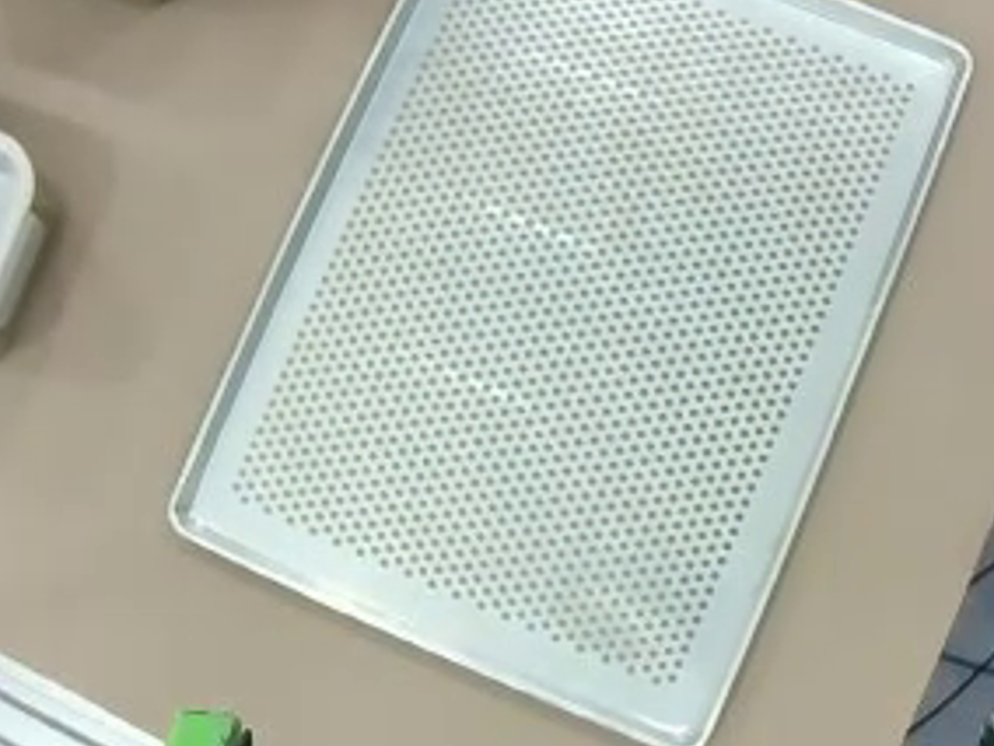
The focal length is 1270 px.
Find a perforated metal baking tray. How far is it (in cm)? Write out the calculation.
Position in the image: (526, 411)
Opposite edges: (313, 188), (839, 409)
Size in the image = √((839 - 313)² + (409 - 188)²) = 571 px
Physical size ≈ 30.6 cm
Distance from the camera = focal length × physical size / size in the image = 1270 × 30.6 / 571 = 68.1 cm
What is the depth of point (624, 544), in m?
0.644
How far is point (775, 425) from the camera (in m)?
0.647
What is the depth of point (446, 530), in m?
0.650
